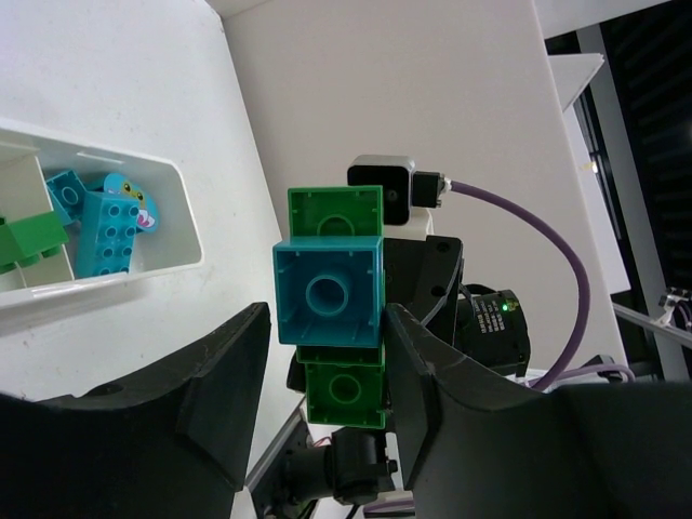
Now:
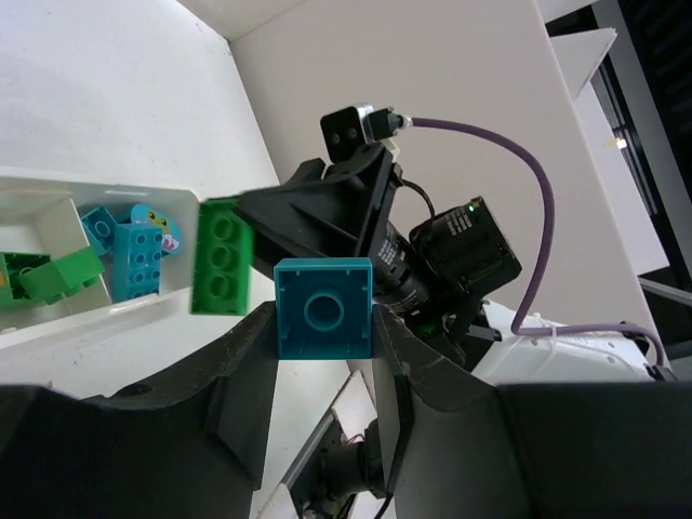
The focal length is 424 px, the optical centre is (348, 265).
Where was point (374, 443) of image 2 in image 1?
[343, 448]
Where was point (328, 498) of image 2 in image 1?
[290, 503]
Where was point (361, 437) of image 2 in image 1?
[329, 440]
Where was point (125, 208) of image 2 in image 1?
[98, 176]
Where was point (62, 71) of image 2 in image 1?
[35, 16]
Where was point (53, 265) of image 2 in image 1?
[7, 229]
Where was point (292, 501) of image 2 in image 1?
[253, 504]
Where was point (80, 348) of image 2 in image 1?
[32, 327]
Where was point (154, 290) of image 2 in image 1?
[123, 268]
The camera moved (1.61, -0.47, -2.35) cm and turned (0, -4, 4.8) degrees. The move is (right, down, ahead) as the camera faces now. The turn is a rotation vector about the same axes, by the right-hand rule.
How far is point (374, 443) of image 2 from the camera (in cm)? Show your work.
Match in image 1: (343, 448)
Lens distortion: small
Without the rotation = (343, 448) rotated by (0, 4, -4.8) degrees = (388, 447)
Shift in x = 388 - 374 = 14 px
Pixels from centre = 388 - 348 = 40 px
Depth = (focal length * move right - pixels from centre * move ahead) / shift = (424 * 1.61 - 40 * (-2.35)) / 14 = (682.64 - (-94)) / 14 = 776.64 / 14 = 55.5 cm
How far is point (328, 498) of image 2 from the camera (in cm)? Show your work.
Match in image 1: (290, 503)
Lens distortion: small
Without the rotation = (290, 503) rotated by (0, 4, -4.8) degrees = (340, 504)
Shift in x = 340 - 328 = 12 px
Pixels from centre = 340 - 348 = -8 px
Depth = (focal length * move right - pixels from centre * move ahead) / shift = (424 * 1.61 - (-8) * (-2.35)) / 12 = (682.64 - 18.8) / 12 = 663.84 / 12 = 55.3 cm
